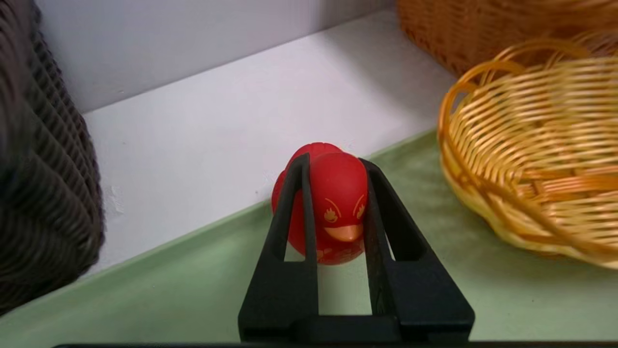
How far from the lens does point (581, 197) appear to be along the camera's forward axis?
0.479 feet

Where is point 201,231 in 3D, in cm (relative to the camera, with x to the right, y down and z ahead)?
(-5.6, 2.9, 16.4)

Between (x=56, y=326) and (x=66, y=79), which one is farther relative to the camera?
(x=66, y=79)

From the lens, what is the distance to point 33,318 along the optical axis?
0.479 ft

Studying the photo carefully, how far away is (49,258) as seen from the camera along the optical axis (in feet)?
0.433

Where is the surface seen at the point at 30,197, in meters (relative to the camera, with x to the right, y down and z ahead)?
(-0.103, 0.008, 0.114)

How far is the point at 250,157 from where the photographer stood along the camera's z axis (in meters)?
0.205

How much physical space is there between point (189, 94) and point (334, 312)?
204 millimetres

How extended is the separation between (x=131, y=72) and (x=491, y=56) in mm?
260

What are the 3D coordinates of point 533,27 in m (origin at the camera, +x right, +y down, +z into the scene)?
(0.114, -0.075, 0.155)

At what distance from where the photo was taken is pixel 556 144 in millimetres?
159

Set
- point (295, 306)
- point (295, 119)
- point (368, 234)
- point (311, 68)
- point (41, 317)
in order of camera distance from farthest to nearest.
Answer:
1. point (311, 68)
2. point (295, 119)
3. point (41, 317)
4. point (368, 234)
5. point (295, 306)

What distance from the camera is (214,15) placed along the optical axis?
0.245 m

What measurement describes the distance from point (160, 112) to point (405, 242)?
0.225 metres

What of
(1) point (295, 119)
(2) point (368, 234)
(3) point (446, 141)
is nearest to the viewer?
(2) point (368, 234)

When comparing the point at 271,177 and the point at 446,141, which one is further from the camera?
the point at 271,177

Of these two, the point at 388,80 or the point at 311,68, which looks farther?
the point at 311,68

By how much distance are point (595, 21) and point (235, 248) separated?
206mm

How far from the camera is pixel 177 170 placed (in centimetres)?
20.5

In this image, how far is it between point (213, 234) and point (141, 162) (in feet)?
0.294

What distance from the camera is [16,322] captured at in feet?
0.472

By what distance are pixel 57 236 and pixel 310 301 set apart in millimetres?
132

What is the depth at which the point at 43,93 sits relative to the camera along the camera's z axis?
14.7 centimetres
